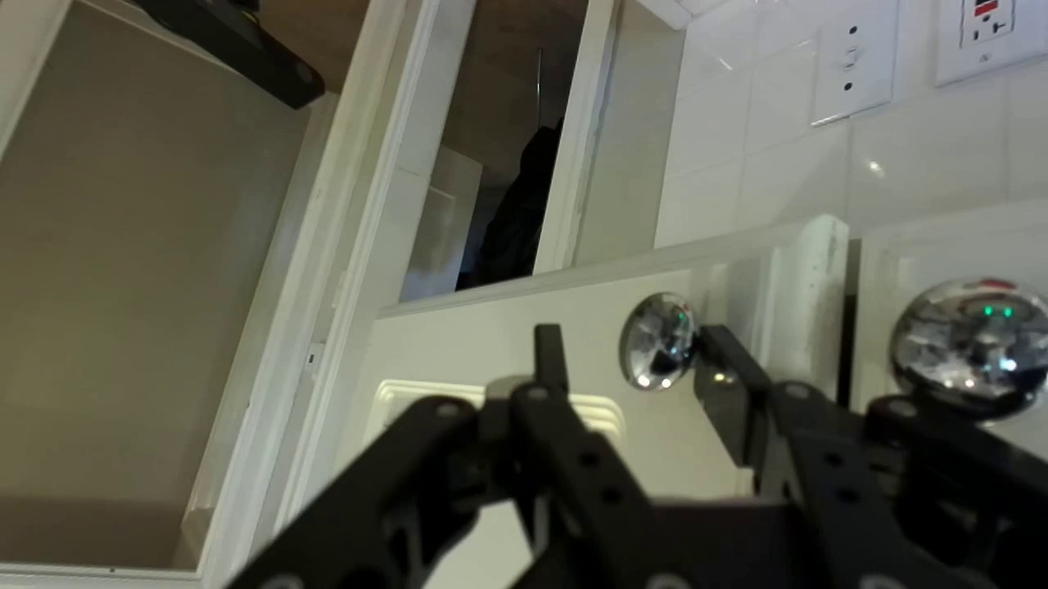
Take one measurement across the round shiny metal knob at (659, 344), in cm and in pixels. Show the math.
Physical size ≈ 3.1 cm
Opposite edges: (659, 294), (659, 389)
Size in the image = 389 − 294 = 95 px
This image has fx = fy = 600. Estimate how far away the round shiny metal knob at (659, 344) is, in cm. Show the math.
Depth = focal length × physical size ÷ size in the image = 600 × 3.1 ÷ 95 = 19.6 cm
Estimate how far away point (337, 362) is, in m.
1.58
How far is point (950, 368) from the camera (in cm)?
13.0
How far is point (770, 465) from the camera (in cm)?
12.0
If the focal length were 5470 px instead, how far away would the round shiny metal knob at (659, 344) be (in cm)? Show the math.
Depth = focal length × physical size ÷ size in the image = 5470 × 3.1 ÷ 95 = 178.5 cm
